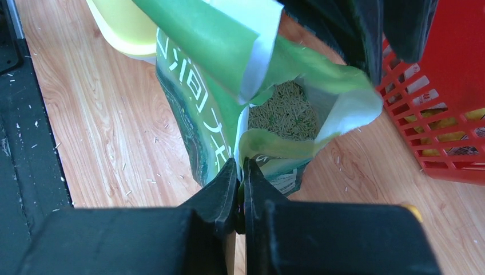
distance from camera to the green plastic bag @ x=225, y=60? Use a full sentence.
The image puts the green plastic bag at a depth of 74 millimeters.
